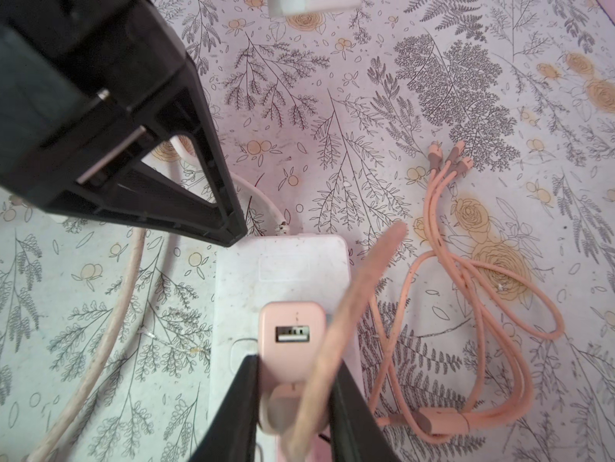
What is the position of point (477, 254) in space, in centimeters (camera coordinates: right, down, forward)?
(12.4, 1.6, 19.7)

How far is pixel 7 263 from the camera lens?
16.0 cm

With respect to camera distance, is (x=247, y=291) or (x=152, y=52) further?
(x=247, y=291)

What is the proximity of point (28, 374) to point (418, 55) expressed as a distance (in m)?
0.382

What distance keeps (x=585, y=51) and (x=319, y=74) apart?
0.286 metres

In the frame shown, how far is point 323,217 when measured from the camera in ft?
0.636

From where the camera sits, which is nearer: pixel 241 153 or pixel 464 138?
pixel 241 153

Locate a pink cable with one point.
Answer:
[489, 320]

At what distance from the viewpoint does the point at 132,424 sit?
0.142m

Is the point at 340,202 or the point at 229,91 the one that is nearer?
the point at 340,202

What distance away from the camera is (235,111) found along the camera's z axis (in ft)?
0.709

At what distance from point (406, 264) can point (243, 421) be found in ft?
0.497

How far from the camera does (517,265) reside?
19.8 centimetres

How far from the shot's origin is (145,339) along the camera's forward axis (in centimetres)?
15.6

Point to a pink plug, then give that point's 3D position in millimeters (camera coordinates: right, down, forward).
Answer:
[291,320], at (-6, 31, 96)

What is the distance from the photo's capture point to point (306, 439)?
8.0 cm

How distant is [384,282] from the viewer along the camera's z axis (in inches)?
7.22

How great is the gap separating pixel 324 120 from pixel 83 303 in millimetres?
215

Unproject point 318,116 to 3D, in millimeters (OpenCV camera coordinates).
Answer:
(8, -93, 223)
